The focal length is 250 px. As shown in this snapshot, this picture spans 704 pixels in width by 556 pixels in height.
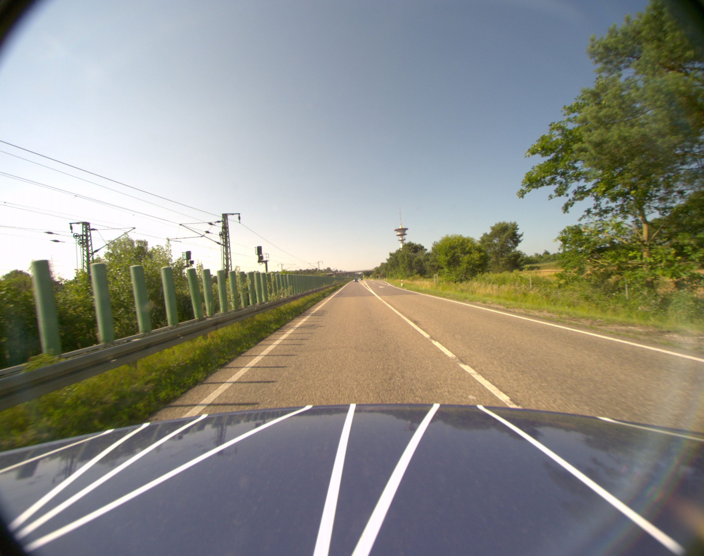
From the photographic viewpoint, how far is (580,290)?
40.0 feet

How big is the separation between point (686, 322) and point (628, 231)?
12.5ft

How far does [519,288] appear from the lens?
14.6 meters

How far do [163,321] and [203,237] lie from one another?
2241 cm

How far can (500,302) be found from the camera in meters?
12.4

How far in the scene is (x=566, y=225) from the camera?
1159cm

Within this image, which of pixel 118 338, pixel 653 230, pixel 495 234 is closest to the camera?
pixel 118 338

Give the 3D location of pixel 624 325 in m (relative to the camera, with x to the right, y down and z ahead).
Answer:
(7.38, 1.22, 6.73)

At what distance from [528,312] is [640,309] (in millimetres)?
2962

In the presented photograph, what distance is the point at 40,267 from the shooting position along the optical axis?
7876 cm

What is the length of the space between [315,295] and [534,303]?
16.0 meters

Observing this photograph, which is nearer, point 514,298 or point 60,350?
point 60,350

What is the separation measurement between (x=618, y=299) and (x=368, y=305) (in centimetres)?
973

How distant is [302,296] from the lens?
15.8 meters

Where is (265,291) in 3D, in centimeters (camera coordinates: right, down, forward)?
(-366, 46, 1027)

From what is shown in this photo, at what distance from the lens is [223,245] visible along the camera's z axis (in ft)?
77.8

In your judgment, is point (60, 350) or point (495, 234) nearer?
point (60, 350)

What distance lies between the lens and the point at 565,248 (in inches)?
425

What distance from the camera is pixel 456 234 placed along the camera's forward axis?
78.4 feet

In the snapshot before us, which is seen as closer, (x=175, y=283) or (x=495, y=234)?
(x=175, y=283)

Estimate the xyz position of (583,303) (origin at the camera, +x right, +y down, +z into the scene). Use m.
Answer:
(9.90, 0.97, 10.63)

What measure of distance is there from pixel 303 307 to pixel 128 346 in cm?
976

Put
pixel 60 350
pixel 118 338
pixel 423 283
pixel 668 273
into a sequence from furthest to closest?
pixel 423 283 > pixel 668 273 > pixel 118 338 > pixel 60 350
